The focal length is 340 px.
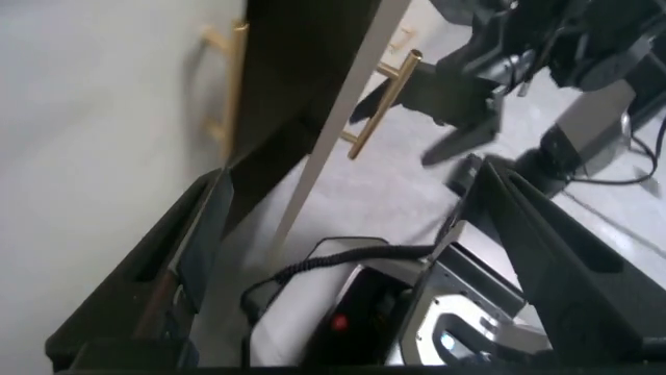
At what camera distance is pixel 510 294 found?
0.265 m
